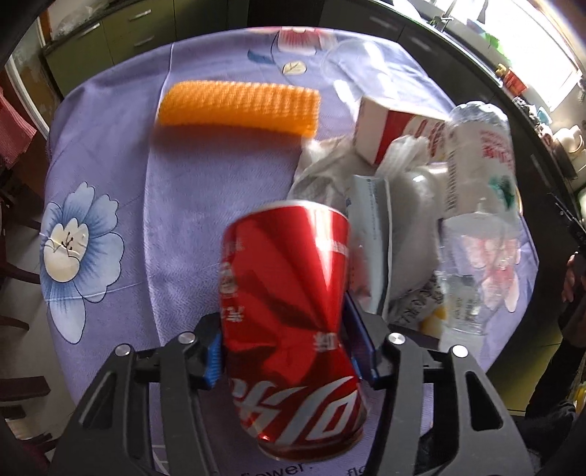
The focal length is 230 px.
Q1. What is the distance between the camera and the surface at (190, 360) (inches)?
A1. 2.7 in.

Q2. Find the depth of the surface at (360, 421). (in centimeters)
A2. 6.9 cm.

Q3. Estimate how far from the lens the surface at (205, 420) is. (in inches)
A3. 4.1 in.

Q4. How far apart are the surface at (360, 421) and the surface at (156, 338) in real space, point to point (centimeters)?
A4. 12.7 cm.

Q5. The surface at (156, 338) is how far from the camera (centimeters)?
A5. 11.8 cm.

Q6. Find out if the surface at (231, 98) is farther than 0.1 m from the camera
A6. Yes.

